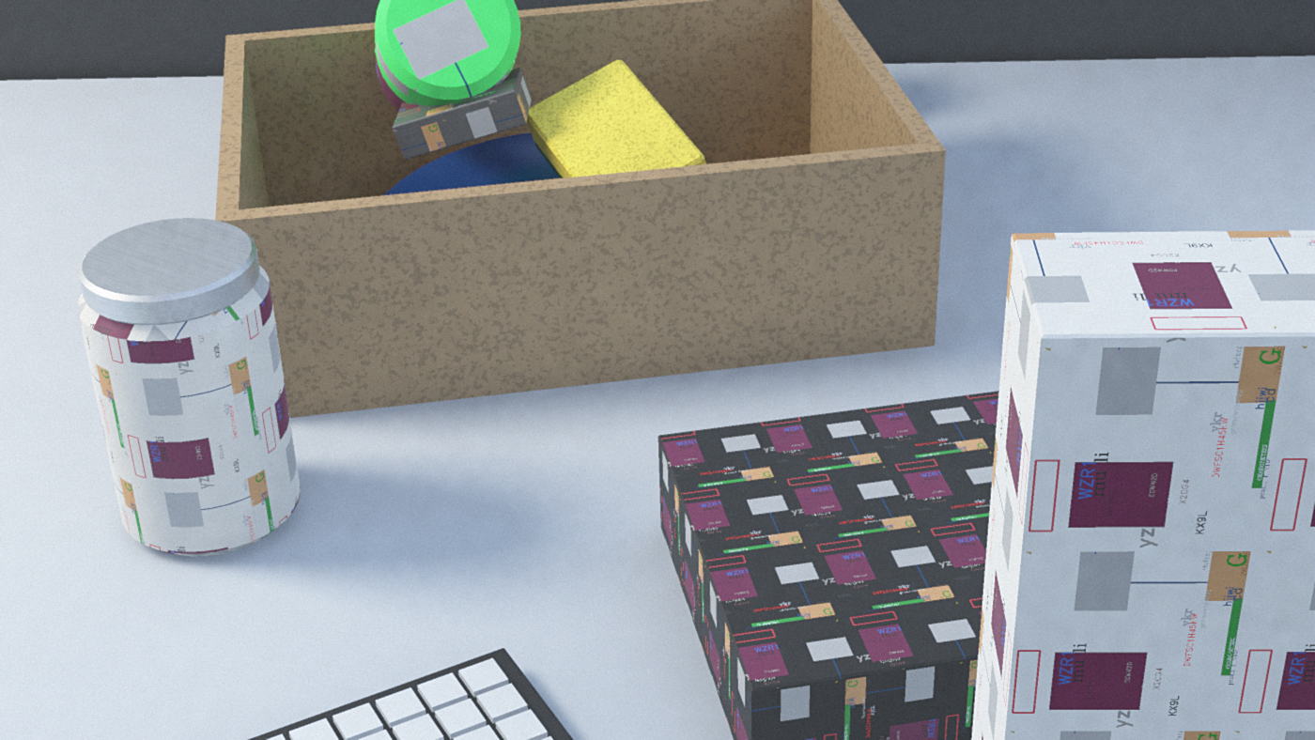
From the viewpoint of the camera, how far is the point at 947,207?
1.220 metres

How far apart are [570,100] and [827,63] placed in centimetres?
18.6

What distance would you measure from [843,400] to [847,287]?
6.4 centimetres

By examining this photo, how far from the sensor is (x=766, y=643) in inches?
30.26

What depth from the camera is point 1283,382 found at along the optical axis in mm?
497

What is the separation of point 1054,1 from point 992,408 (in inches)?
23.10

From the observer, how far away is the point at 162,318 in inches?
33.47

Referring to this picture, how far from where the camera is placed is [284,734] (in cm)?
79.0

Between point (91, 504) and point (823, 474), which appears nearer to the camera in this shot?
point (823, 474)

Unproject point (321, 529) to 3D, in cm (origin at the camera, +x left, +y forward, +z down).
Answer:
(16.5, 93.7, 7.8)

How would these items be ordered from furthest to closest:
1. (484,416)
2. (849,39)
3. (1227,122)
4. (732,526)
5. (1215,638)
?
(1227,122) > (849,39) > (484,416) > (732,526) > (1215,638)

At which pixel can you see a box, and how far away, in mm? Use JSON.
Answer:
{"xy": [462, 117], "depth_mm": 1084}

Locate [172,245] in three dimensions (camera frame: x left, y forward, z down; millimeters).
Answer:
(225, 887, -58)

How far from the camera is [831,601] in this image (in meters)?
0.791

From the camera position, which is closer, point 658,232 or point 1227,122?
point 658,232

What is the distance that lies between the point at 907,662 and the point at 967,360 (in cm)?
33.3

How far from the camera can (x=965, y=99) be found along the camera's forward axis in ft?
4.479

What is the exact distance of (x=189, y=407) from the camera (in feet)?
2.858
